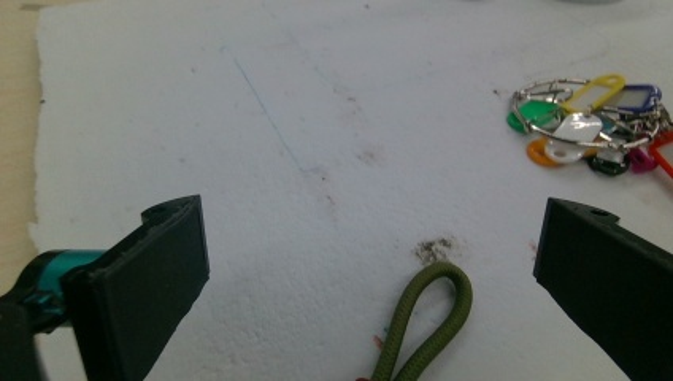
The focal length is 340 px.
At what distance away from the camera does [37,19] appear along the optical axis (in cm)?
27.9

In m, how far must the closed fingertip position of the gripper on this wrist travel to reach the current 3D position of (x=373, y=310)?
0.067

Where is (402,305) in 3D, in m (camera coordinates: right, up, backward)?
(0.030, -0.052, -0.153)

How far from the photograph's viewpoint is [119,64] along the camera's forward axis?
0.828 ft

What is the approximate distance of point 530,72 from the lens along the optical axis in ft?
0.934

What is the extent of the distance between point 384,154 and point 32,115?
24.3cm

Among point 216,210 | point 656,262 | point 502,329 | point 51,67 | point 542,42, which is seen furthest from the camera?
point 542,42

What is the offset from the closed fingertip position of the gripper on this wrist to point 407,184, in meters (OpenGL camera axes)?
(0.032, 0.009, -0.090)

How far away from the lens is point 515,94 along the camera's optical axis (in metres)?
0.259

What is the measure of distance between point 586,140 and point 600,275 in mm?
180

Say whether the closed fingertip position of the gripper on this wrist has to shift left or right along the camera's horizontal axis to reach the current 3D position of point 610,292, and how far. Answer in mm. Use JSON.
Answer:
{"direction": "right", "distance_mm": 48}

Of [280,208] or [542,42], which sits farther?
[542,42]

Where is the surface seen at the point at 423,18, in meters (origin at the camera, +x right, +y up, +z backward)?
(0.084, 0.164, -0.327)

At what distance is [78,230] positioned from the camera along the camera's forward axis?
0.170 metres

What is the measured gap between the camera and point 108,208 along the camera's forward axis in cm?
17.9

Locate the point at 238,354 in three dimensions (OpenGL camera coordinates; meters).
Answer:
(-0.040, -0.069, -0.143)

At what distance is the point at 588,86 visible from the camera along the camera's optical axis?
0.834ft

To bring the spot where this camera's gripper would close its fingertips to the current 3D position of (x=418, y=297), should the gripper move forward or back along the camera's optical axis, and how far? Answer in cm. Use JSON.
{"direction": "forward", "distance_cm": 4.4}

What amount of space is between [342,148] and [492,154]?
9.9cm

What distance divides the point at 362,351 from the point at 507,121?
0.189 m

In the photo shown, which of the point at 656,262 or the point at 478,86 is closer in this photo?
the point at 656,262

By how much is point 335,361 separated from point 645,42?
0.414m

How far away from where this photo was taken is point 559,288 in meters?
0.088

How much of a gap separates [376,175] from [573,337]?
125mm

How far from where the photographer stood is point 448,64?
0.282 meters

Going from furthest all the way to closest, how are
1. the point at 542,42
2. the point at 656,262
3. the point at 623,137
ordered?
the point at 542,42, the point at 623,137, the point at 656,262

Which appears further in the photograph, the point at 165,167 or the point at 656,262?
the point at 165,167
